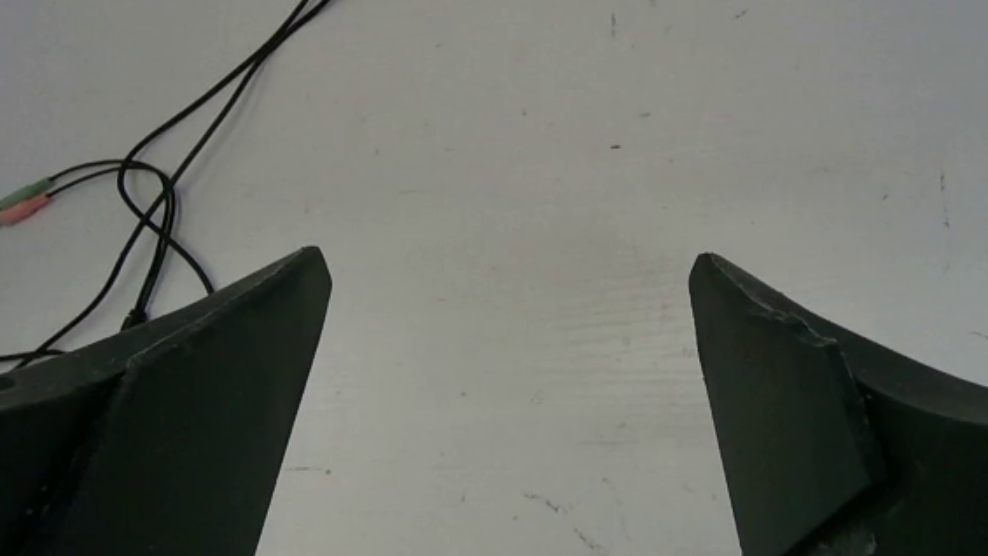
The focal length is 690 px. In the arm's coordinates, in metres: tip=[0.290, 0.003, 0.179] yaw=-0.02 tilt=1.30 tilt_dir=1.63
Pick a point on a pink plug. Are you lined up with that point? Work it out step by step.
Pink plug: at (14, 214)
Spot straight below the gripper: (621, 377)
Offset right in the picture ≈ -0.365 m
Offset up in the picture ≈ 0.106 m
Picture right, in the arm's axes = (cos(yaw), sin(yaw)) = (cos(-0.02), sin(-0.02)) = (1.000, -0.020)
Picture up, in the arm's axes = (-sin(yaw), cos(yaw)) = (0.020, 1.000)
Move = offset right × picture right + offset up × picture up = -0.365 × (1.000, -0.020) + 0.106 × (0.020, 1.000) = (-0.363, 0.113) m
New position = tip + move = (0.290, 0.003) + (-0.363, 0.113) = (-0.073, 0.116) m
Distance to move = √((-0.363)² + 0.113²) = 0.380 m
Lined up (within 0.02 m)? 0.380 ≥ 0.02, so no
